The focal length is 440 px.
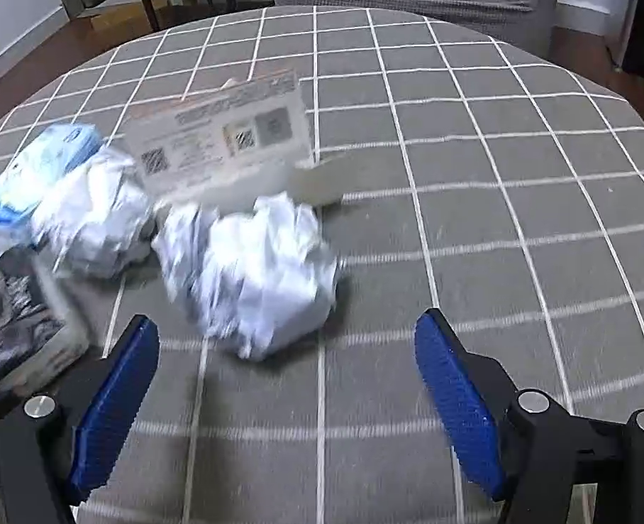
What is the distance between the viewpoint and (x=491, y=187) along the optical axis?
0.591 ft

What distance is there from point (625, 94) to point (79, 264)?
141.8 cm

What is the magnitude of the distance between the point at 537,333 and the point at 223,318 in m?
0.106

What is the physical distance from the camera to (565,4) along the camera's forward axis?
1.178m

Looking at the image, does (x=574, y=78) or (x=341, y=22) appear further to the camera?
(x=341, y=22)

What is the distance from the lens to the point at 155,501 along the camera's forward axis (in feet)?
0.389

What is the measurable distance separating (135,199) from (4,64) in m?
2.234

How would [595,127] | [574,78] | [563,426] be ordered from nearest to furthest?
[563,426]
[595,127]
[574,78]

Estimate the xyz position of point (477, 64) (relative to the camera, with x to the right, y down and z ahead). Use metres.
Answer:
(0.098, -0.117, 0.236)

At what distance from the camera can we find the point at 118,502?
118 millimetres

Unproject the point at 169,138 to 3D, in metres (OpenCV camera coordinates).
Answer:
(-0.061, -0.049, 0.163)

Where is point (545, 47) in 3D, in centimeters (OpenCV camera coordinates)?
(55.4, -49.0, 85.7)

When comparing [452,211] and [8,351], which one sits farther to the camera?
[452,211]

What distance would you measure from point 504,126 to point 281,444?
179 mm

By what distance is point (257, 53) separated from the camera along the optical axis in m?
0.266

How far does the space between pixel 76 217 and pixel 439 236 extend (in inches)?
5.49

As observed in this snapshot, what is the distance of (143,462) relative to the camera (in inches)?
4.97

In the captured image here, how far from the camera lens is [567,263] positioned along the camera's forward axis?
0.154 meters

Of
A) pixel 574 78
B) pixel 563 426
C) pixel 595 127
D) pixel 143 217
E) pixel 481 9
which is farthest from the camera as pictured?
pixel 481 9

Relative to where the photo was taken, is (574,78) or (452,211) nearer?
(452,211)

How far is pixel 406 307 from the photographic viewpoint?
153mm

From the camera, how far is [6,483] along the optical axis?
5.2 cm

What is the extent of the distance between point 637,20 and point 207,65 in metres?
1.355
